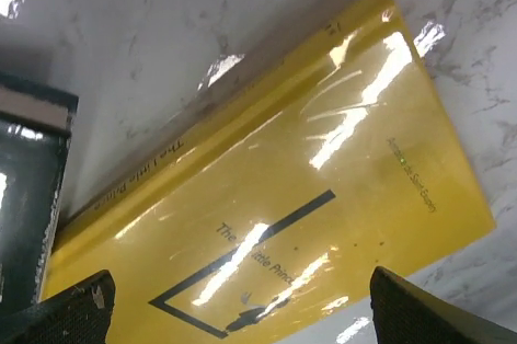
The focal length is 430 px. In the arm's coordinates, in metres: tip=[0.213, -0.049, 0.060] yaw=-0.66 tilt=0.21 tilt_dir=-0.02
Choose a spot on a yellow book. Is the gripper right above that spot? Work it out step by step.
Yellow book: at (330, 173)
Going straight down, the gripper lands at: (225, 204)
Gap right in the image ≈ 0.043 m
Gap up in the image ≈ 0.010 m
Image right, in the arm's axes = (cos(yaw), sin(yaw)) = (cos(-0.66), sin(-0.66)) = (0.790, -0.613)
Image up, in the arm's axes = (-sin(yaw), cos(yaw)) = (0.613, 0.790)
Move = gap right × image right + gap up × image up = 0.043 × (0.790, -0.613) + 0.010 × (0.613, 0.790) = (0.040, -0.018) m
Target = tip + move = (0.213, -0.049) + (0.040, -0.018) = (0.253, -0.067) m
Distance to move = √(0.040² + (-0.018)²) = 0.044 m
Lined up (within 0.02 m)? 0.044 ≥ 0.02, so no
